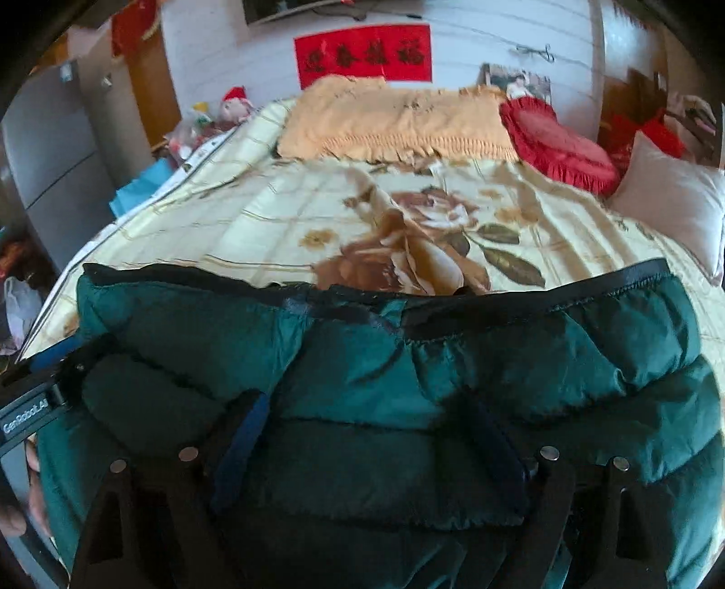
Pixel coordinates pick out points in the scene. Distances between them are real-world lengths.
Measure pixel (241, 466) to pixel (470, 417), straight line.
0.08 metres
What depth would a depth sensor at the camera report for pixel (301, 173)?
0.48 metres
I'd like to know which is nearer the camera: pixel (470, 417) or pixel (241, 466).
pixel (241, 466)
